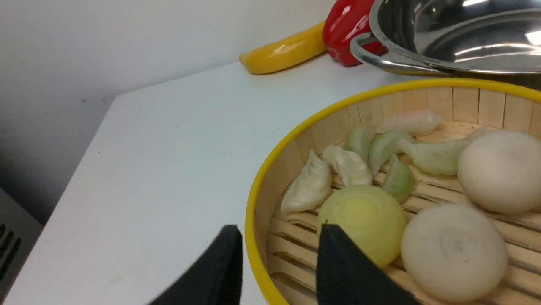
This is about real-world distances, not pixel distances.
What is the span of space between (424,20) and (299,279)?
1.109 feet

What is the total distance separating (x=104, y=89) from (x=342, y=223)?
1.618 feet

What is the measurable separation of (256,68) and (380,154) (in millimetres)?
270

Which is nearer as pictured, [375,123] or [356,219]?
[356,219]

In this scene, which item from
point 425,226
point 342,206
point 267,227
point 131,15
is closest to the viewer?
point 425,226

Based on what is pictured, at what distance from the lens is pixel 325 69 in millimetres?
493

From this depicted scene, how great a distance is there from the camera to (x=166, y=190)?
0.39m

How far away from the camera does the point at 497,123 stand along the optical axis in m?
0.29

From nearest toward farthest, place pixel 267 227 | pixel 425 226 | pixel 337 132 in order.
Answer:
pixel 425 226 < pixel 267 227 < pixel 337 132

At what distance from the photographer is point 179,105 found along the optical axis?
0.53 meters

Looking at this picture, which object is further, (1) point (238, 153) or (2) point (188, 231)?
(1) point (238, 153)

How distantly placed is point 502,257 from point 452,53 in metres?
0.29

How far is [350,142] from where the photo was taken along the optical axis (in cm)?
31.5

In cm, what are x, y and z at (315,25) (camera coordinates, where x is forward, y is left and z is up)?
(54.1, -6.0, 18.7)

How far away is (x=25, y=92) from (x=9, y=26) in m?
0.11

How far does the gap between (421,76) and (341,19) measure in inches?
6.23

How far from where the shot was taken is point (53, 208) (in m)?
0.77

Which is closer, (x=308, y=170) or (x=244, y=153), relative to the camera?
(x=308, y=170)

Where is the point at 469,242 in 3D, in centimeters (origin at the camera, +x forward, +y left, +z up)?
(20.0, -10.3, -4.4)

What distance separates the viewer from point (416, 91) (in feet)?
1.03

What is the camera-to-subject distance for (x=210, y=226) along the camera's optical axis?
1.110 feet

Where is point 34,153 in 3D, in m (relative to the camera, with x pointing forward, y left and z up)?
(0.675, 0.419, 0.008)

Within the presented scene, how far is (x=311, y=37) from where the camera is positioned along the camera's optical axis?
49.5cm
